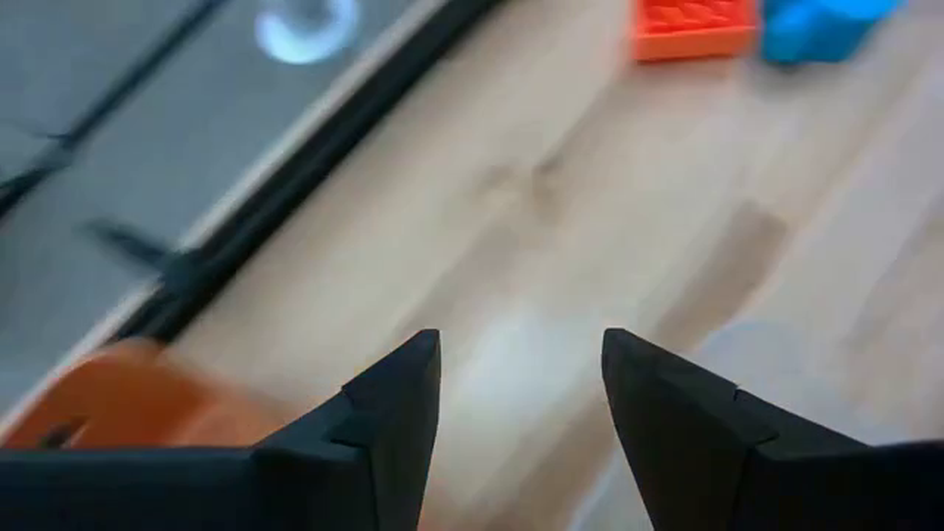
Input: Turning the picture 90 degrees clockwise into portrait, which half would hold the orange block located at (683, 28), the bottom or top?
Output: Bottom
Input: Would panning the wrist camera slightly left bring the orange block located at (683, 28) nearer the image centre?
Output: No
